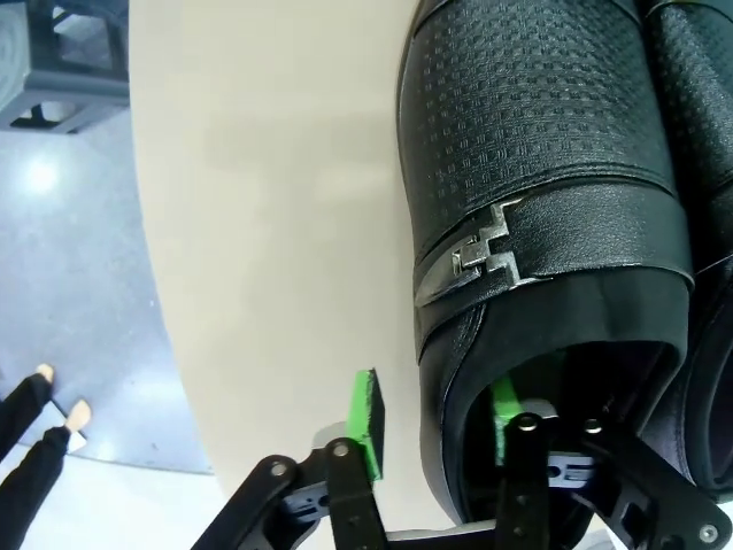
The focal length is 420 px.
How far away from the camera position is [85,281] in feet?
3.761

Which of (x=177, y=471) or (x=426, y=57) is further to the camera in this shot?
(x=177, y=471)

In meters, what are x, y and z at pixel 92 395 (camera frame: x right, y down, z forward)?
(-1.046, 0.454, 1.306)

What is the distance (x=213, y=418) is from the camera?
0.674 feet

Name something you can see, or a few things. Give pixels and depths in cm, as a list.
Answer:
- buckled shoe (539, 173): 9.5 cm

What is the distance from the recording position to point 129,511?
1494 millimetres

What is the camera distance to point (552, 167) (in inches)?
3.70

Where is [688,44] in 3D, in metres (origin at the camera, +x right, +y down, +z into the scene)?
(0.120, -0.087, 0.104)

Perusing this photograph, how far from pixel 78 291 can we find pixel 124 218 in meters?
0.339

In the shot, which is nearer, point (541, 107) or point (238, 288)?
point (541, 107)

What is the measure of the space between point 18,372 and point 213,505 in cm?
101.2

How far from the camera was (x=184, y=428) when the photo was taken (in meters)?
1.339

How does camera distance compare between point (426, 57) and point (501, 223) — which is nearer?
point (501, 223)

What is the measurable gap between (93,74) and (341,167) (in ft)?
3.153

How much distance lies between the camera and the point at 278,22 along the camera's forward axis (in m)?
0.144

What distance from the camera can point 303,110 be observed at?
157 millimetres

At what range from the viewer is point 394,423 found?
8.12 inches

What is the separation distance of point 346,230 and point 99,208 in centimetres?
120.8
